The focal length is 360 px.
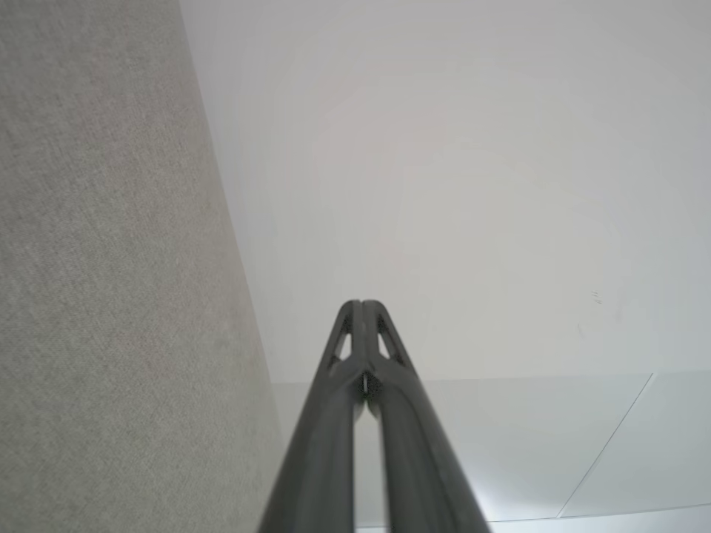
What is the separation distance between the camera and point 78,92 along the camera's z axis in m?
0.187

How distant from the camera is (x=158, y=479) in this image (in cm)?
25.5

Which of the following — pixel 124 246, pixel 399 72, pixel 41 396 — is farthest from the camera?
pixel 399 72

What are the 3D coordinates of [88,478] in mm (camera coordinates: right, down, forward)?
(-142, 113, 194)

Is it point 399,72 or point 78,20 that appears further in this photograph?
point 399,72

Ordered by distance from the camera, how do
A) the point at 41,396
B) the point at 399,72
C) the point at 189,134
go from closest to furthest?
1. the point at 41,396
2. the point at 189,134
3. the point at 399,72

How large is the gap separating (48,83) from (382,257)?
0.540 metres

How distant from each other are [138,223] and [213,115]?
1.171ft

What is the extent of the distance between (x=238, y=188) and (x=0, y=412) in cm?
48.8

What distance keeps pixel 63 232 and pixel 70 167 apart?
0.034 meters

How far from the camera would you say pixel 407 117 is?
1.705ft

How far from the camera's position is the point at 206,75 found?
0.495 metres

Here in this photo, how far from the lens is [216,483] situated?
0.349 meters

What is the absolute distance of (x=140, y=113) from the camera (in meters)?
0.240

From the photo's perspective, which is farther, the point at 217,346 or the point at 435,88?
the point at 435,88

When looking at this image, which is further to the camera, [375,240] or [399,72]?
[375,240]

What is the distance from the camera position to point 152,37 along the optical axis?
256 millimetres

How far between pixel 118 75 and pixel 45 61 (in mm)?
57

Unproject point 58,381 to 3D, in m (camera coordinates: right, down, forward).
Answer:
(-0.142, 0.055, 0.175)

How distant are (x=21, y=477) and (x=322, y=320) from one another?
2.022 ft

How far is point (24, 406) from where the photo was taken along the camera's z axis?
158 mm

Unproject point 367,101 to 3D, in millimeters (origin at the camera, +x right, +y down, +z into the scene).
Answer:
(18, -235, 511)

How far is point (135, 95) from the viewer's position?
235 mm
